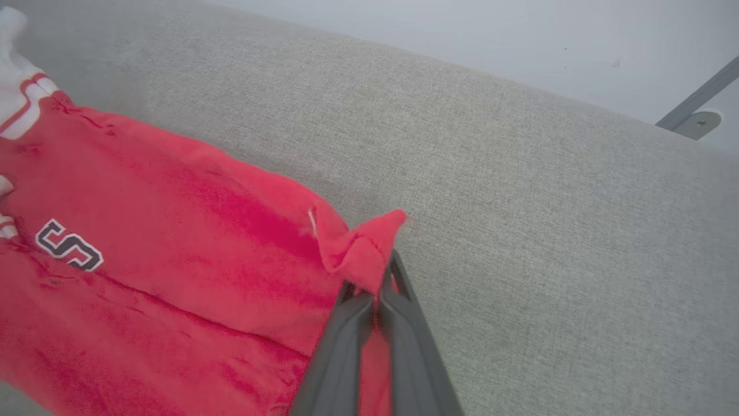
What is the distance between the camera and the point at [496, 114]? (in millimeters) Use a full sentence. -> Seen from the camera, the point at [496, 114] lies at a depth of 254 mm.
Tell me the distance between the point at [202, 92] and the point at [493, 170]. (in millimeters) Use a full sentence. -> The direct distance between the point at [202, 92] and the point at [493, 170] works out to 270 mm.
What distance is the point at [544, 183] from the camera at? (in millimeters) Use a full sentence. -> In this image, the depth of the point at [544, 183] is roughly 224 mm.
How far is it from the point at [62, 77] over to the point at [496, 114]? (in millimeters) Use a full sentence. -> In the real scene, the point at [62, 77] and the point at [496, 114] are separated by 447 mm, point to point.
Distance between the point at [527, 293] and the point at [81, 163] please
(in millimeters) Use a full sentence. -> A string stretched from the point at [527, 293] to the point at [81, 163] would measure 337 mm.
